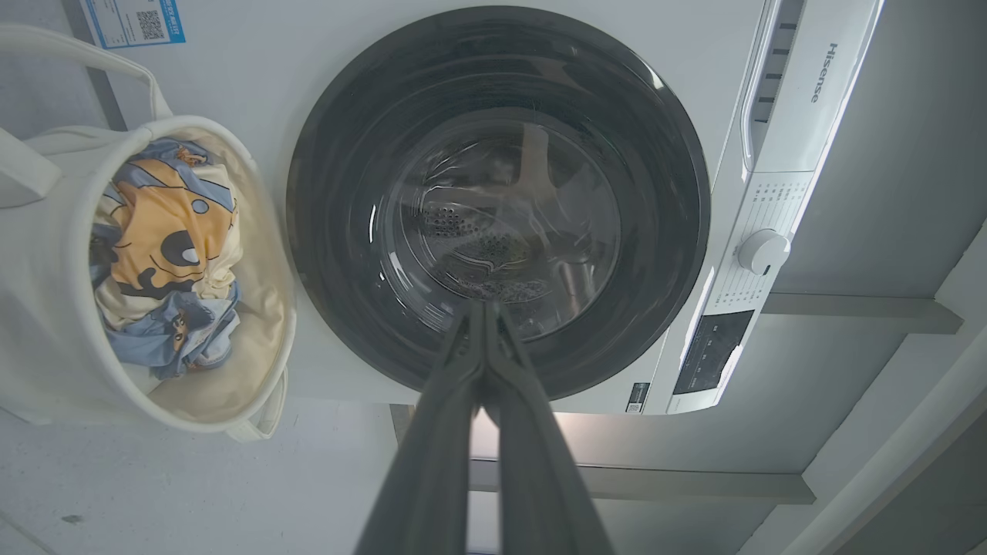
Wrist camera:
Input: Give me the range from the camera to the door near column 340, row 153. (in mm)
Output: About 400 millimeters.
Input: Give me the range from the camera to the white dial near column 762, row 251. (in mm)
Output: About 500 millimeters.
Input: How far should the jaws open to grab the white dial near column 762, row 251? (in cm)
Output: About 6.2 centimeters.
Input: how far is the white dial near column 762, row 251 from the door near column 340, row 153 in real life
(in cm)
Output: About 54.0 centimeters.
